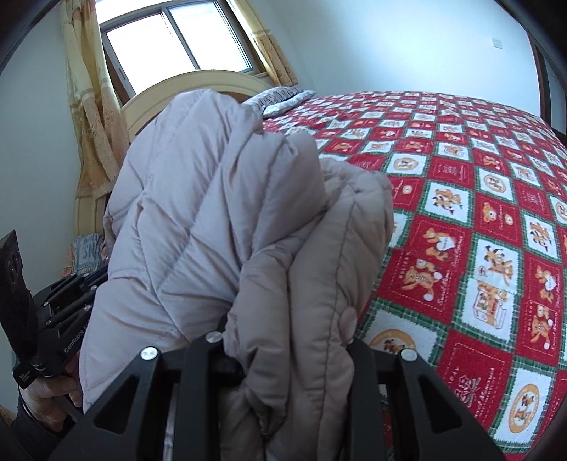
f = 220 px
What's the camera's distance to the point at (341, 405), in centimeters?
5

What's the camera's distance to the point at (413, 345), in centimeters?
15

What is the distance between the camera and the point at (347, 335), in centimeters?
7

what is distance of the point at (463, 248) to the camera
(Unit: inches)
7

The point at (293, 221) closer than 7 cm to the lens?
No.

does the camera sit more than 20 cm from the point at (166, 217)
No.

